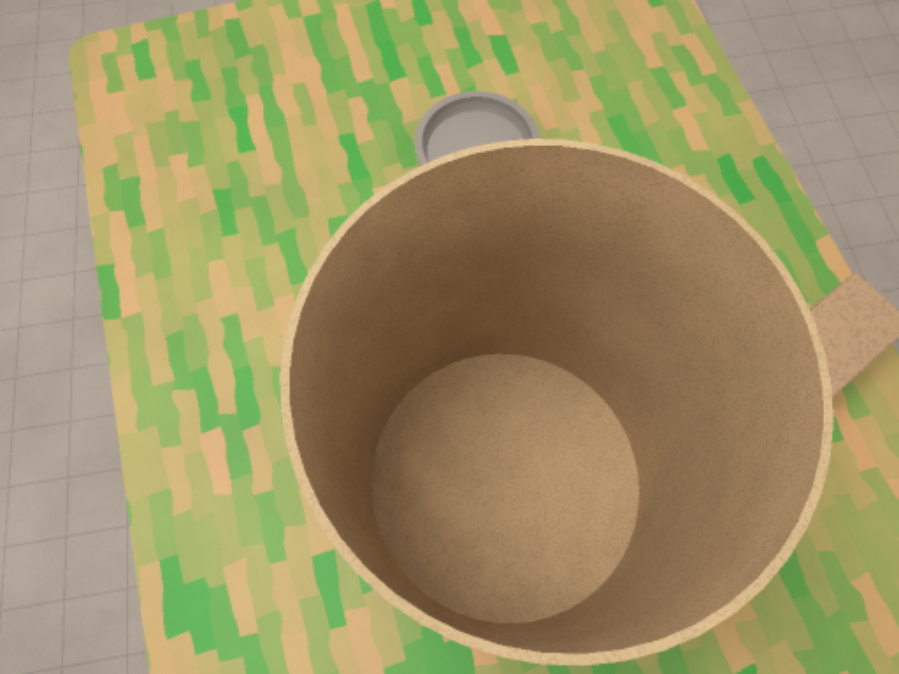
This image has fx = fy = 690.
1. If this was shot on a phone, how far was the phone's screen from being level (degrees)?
22
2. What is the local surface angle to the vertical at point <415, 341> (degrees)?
2
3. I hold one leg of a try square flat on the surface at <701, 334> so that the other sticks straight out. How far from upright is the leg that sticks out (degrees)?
89
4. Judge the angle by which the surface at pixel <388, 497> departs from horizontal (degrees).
0
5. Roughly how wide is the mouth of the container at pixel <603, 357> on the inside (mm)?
131
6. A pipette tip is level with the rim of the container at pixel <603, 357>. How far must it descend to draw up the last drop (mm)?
161
